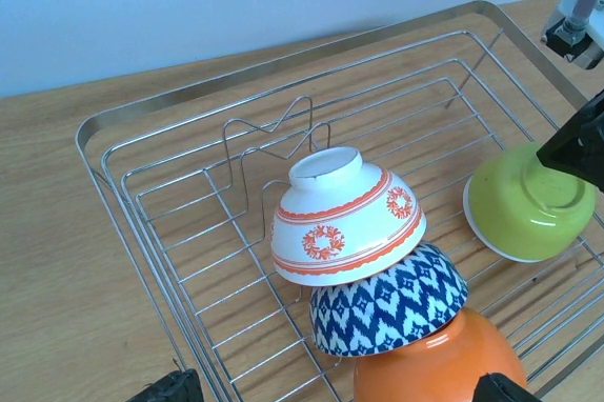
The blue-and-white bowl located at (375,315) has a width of 4.4 centimeters.
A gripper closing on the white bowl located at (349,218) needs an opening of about 9.7 centimeters.
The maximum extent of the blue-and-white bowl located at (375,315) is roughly 10.5 centimeters.
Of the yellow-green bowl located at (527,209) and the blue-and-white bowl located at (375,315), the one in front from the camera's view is the blue-and-white bowl.
